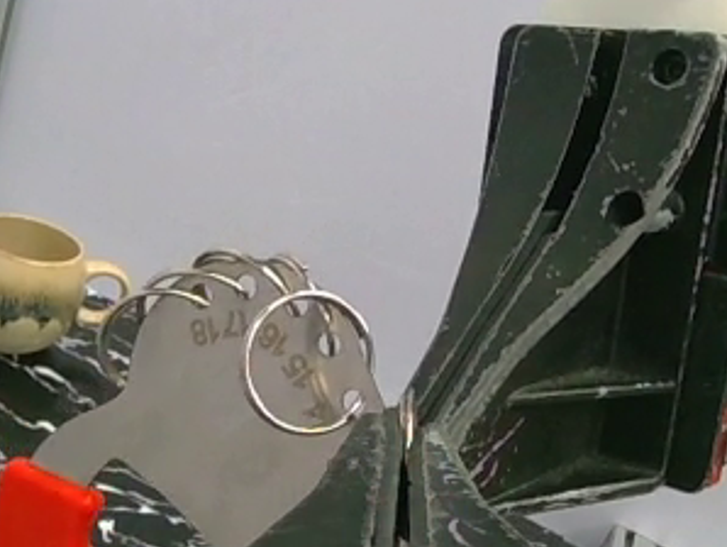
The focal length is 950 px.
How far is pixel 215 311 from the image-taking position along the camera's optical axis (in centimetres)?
15.4

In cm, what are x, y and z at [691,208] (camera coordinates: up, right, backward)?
(1.4, 7.1, -20.3)

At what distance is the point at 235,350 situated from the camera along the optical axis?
15.3 centimetres

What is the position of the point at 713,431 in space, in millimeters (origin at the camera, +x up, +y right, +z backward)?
(-36, 79, -210)

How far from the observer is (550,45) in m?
0.22

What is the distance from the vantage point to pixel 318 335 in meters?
0.15

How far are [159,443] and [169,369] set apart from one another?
0.041 feet

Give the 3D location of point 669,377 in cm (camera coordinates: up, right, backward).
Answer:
(-2.3, 6.9, -21.0)

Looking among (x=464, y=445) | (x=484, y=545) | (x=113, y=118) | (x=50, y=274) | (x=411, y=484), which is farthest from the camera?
(x=113, y=118)

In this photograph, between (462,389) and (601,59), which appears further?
(601,59)

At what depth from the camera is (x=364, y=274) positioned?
86.4 cm

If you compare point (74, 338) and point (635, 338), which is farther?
point (74, 338)

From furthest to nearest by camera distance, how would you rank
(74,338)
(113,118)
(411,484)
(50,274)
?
(113,118) > (74,338) > (50,274) > (411,484)

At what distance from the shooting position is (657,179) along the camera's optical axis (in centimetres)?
19.2

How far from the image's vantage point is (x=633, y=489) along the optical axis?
0.696ft

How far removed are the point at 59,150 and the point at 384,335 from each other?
364 mm

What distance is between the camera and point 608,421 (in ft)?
0.70

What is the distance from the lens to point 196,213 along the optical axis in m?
0.91

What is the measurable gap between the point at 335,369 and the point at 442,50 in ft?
2.23

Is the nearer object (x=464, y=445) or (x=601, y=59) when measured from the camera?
(x=464, y=445)

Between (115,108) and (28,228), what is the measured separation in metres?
0.18

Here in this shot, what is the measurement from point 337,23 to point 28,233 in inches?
12.11

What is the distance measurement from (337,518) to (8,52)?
3.079 ft
